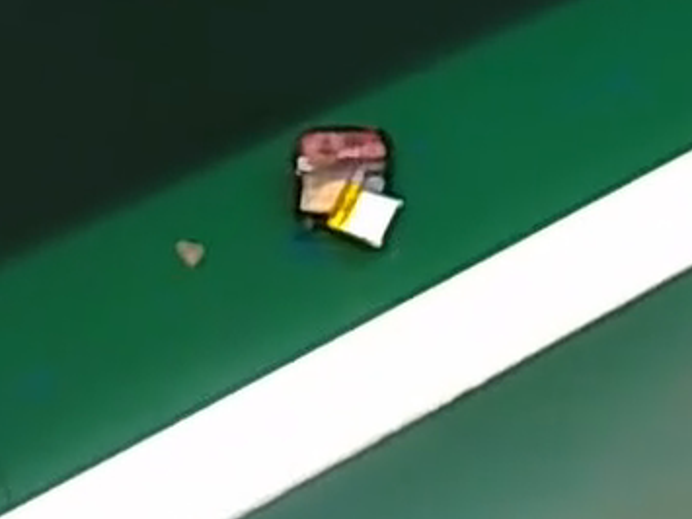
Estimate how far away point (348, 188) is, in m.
0.533
